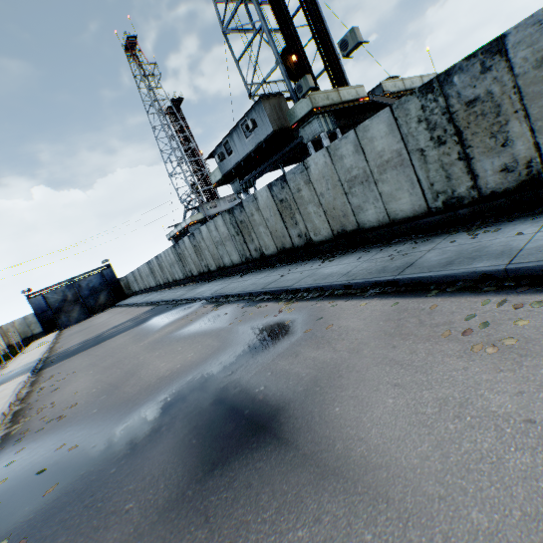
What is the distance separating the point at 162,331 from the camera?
40.5 ft

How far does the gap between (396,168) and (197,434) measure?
7655mm

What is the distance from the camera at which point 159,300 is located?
2345 centimetres

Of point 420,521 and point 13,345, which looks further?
point 13,345

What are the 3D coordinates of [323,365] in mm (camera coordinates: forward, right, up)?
(4577, 737, -1311)

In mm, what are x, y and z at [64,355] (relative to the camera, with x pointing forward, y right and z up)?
(18010, -11379, -4542)

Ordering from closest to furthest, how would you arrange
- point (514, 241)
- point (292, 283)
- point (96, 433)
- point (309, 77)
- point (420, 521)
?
point (420, 521), point (514, 241), point (96, 433), point (292, 283), point (309, 77)

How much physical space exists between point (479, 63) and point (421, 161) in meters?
2.23

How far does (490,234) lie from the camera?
619 centimetres

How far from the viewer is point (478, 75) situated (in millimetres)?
6128

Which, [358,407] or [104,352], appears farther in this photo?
[104,352]

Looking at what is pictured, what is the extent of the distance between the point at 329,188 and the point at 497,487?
9.32m

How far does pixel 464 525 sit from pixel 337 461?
106cm

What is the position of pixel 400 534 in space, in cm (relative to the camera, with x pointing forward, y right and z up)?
(210, 82, -166)

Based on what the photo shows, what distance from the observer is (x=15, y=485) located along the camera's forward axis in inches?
203

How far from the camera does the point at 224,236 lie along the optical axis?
1787 cm

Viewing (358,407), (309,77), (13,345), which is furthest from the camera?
(13,345)

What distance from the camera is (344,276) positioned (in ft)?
25.9

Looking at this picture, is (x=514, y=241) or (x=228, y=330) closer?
(x=514, y=241)

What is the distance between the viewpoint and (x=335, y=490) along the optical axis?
2.61m

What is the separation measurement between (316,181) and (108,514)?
31.9ft

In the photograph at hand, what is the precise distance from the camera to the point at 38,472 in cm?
524

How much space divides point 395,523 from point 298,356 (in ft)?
10.1
